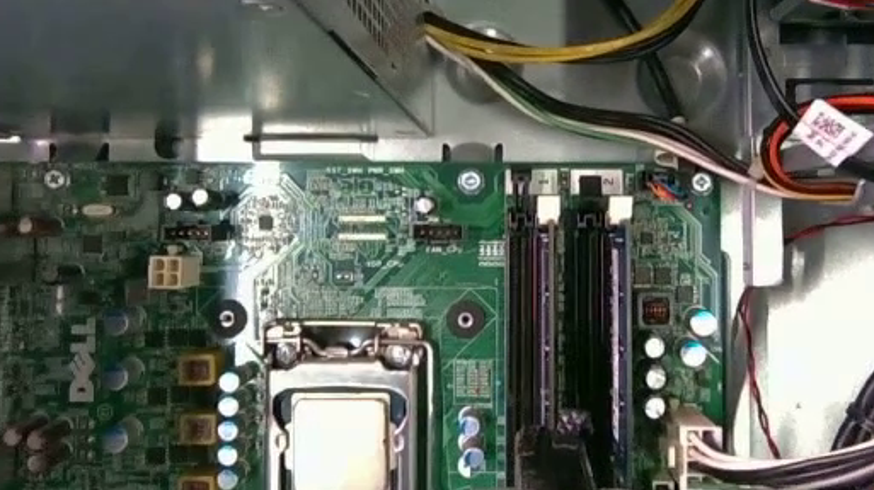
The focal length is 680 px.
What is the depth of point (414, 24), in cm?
18.6
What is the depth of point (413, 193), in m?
0.213
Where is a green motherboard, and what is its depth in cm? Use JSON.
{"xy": [167, 312], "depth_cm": 21.1}
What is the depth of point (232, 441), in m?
0.207
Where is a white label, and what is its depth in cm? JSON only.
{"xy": [827, 131], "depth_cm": 14.3}
